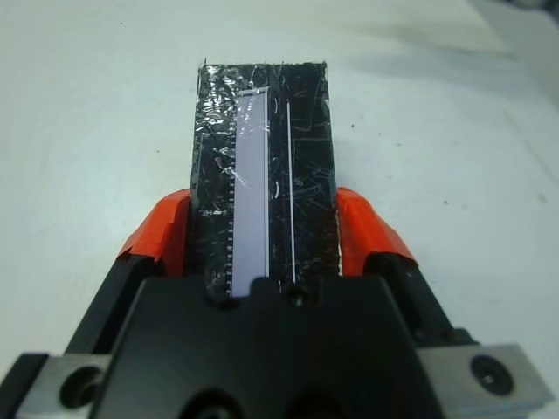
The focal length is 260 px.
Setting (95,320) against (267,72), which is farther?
(267,72)

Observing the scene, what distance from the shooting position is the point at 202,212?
0.113 metres

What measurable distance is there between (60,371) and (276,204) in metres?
0.085

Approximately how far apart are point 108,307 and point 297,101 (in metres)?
0.114

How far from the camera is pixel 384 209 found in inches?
6.28

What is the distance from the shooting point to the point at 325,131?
122mm

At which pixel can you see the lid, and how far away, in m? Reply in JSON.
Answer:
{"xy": [263, 188], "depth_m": 0.115}

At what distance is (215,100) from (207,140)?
0.022 meters

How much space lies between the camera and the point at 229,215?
0.368 ft

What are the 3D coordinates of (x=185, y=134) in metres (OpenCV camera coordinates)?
(-0.057, -0.063, 0.194)

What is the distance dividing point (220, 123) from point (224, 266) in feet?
0.222

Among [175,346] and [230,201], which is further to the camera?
[230,201]

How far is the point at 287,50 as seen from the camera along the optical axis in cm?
25.1

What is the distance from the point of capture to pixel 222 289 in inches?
4.08

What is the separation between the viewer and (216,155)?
12.0 cm

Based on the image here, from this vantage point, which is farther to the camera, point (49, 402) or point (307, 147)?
point (307, 147)

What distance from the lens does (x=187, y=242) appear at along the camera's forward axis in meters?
0.110

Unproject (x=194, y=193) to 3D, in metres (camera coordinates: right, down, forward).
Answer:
(-0.030, -0.012, 0.116)
